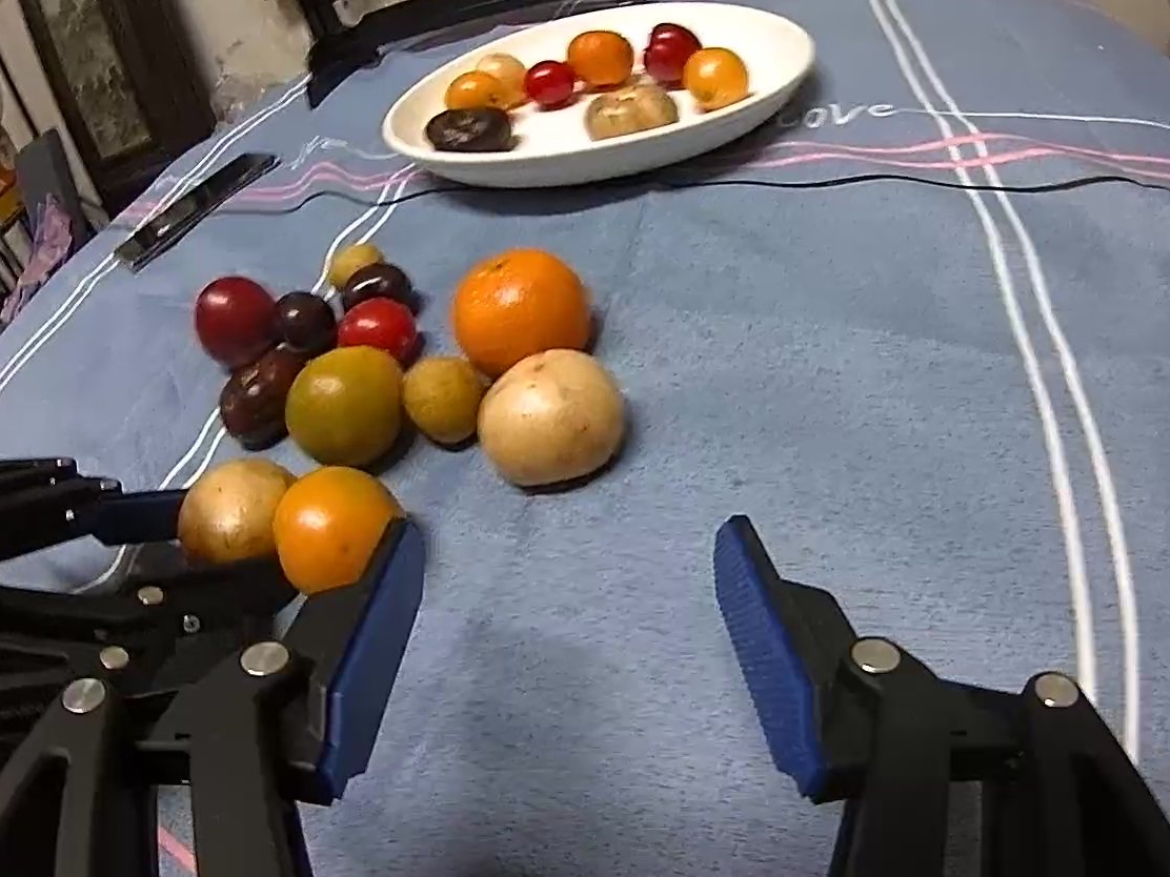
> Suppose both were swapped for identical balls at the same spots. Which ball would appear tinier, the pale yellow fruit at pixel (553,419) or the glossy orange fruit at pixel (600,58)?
the glossy orange fruit
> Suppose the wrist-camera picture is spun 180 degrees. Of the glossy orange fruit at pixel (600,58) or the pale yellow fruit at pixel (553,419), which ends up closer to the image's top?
the pale yellow fruit
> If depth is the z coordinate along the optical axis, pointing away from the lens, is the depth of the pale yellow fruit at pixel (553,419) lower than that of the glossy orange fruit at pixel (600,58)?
yes
